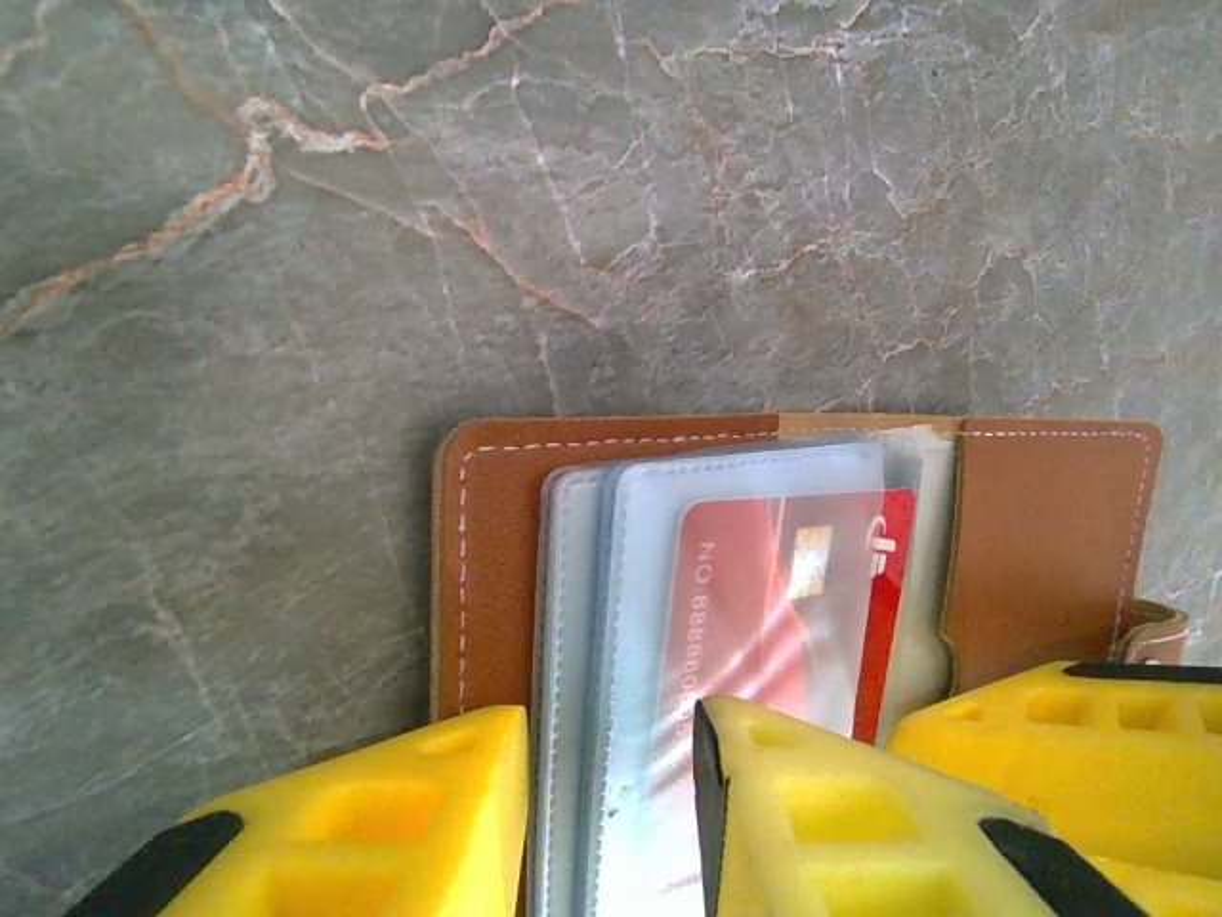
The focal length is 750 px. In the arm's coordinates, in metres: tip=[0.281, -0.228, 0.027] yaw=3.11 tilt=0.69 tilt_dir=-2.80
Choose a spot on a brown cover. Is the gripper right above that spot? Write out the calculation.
Brown cover: at (1054, 491)
Going straight down, the gripper lands at: (609, 737)
Error right in the image ≈ 0.106 m
Error up in the image ≈ 0.014 m
Image right, in the arm's axes = (cos(yaw), sin(yaw)) = (cos(3.11), sin(3.11)) = (-1.000, 0.032)
Image up, in the arm's axes = (-sin(yaw), cos(yaw)) = (-0.032, -1.000)
Move = error right × image right + error up × image up = 0.106 × (-1.000, 0.032) + 0.014 × (-0.032, -1.000) = (-0.106, -0.011) m
Target = tip + move = (0.281, -0.228) + (-0.106, -0.011) = (0.175, -0.239) m
Length of the move = √((-0.106)² + (-0.011)²) = 0.107 m
Lined up (within 0.02 m)? 0.107 ≥ 0.02, so no
